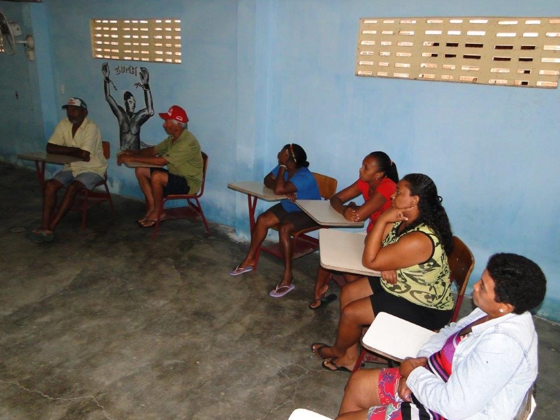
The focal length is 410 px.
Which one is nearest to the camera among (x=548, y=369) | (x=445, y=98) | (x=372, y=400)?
(x=372, y=400)

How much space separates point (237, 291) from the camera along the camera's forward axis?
141 inches

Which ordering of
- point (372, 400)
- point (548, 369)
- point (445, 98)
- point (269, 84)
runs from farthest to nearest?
point (269, 84)
point (445, 98)
point (548, 369)
point (372, 400)

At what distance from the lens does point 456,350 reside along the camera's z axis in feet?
5.02

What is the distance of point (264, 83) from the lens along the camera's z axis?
423 centimetres

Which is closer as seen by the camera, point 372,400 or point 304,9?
point 372,400

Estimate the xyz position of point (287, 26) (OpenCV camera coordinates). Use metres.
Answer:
(0.07, -1.77, 4.01)

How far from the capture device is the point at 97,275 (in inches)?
147

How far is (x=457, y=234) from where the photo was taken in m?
3.65

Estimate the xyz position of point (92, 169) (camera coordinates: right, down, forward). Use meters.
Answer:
(-2.10, -0.45, 4.64)

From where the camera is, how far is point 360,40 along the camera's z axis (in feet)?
12.0

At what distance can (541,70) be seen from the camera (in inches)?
119

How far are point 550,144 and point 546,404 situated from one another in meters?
1.82

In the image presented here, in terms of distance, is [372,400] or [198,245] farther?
[198,245]

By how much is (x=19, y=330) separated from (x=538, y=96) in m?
4.13

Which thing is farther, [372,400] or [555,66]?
[555,66]

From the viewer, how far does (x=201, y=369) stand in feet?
8.69

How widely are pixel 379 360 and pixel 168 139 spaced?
3.31 m

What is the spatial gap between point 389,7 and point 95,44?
3.98 meters

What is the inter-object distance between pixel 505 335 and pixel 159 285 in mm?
2897

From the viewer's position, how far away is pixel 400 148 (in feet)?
12.1

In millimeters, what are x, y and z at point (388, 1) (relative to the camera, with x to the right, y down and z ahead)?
(904, -1737, 3460)

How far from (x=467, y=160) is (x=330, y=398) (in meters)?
2.19
